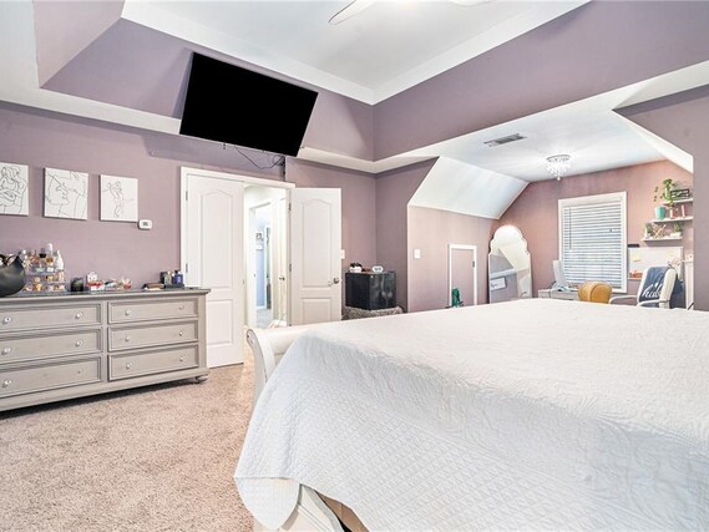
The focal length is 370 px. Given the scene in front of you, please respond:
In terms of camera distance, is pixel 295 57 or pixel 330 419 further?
pixel 295 57

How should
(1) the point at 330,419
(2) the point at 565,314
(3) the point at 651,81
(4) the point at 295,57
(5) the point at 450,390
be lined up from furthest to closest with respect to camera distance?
(4) the point at 295,57 > (3) the point at 651,81 > (2) the point at 565,314 > (1) the point at 330,419 > (5) the point at 450,390

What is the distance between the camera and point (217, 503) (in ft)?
5.55

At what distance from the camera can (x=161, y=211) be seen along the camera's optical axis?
375cm

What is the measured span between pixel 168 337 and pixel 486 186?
4727 mm

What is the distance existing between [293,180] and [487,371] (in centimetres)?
411

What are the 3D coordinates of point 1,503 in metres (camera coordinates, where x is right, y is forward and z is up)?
(-1.63, 1.65, -1.10)

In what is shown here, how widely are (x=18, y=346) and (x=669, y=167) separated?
7.00 meters

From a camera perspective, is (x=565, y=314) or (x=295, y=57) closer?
(x=565, y=314)

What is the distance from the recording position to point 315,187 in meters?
4.90

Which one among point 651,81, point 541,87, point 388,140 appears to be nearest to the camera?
point 651,81

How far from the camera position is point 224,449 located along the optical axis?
2.18 meters

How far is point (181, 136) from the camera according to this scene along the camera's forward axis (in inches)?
152

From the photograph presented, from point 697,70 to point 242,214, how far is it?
4.07 metres

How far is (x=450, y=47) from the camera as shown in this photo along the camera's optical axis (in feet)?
12.7

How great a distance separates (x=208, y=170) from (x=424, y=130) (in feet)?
8.00

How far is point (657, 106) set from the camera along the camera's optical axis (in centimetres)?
316

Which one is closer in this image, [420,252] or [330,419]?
[330,419]

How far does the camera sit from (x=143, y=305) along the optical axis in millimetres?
3163

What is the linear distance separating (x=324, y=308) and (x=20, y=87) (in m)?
3.51

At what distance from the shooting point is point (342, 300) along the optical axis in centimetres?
515

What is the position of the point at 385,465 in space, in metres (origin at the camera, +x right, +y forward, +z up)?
(0.09, 1.06, -0.56)

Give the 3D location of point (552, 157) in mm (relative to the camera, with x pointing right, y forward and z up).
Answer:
(2405, 4677, 1322)
